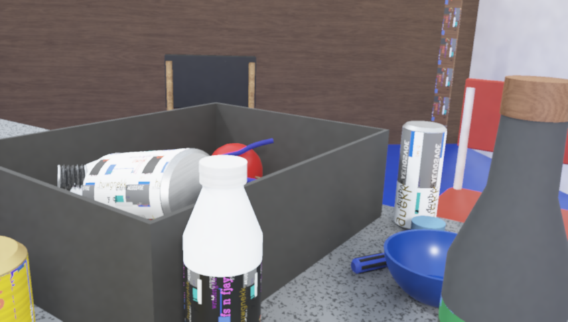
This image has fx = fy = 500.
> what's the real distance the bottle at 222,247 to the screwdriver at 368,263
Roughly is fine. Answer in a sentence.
The distance is about 25 centimetres.
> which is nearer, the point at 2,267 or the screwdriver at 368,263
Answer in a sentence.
The closer one is the point at 2,267.
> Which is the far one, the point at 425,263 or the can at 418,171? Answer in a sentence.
That would be the can at 418,171.
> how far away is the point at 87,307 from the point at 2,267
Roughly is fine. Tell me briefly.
Estimated: 17 centimetres.
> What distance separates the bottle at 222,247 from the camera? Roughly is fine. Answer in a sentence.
The bottle at 222,247 sits about 31 centimetres away.
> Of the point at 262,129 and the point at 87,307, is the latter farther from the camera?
no
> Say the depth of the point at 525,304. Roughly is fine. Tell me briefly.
23 centimetres from the camera.
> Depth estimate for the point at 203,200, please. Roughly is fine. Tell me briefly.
Somewhere near 31 centimetres.
